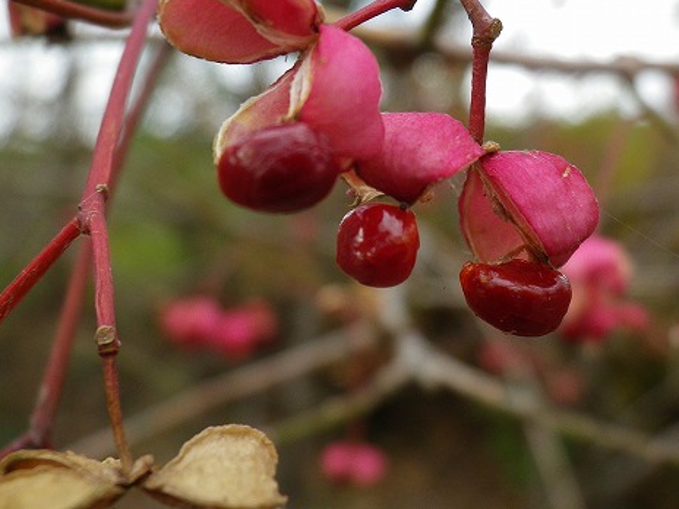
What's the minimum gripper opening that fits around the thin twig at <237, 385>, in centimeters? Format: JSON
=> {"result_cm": 0.5}
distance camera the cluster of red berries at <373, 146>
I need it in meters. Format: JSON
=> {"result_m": 0.065}
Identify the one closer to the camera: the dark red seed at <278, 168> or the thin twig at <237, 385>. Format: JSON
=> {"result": "dark red seed"}
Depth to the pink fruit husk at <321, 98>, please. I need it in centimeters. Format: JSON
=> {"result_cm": 6.4}
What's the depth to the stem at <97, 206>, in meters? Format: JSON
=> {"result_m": 0.069}
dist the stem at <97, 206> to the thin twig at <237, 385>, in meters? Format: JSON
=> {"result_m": 0.142}
